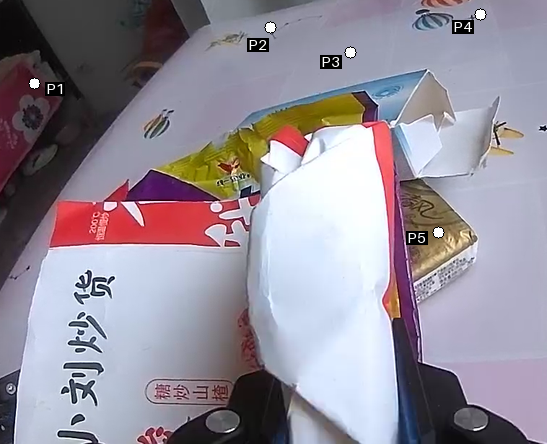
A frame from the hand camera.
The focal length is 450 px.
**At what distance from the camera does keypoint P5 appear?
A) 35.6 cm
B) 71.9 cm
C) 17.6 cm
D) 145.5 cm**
C

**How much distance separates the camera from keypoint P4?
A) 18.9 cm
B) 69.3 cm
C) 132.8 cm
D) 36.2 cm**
D

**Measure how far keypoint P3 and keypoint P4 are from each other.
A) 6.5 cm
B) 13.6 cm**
B

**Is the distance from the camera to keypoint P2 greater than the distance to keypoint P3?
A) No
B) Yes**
B

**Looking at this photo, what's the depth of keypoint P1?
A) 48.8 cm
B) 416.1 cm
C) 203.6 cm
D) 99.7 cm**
C

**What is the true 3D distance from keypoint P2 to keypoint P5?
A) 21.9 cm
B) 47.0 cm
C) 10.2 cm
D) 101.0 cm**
B

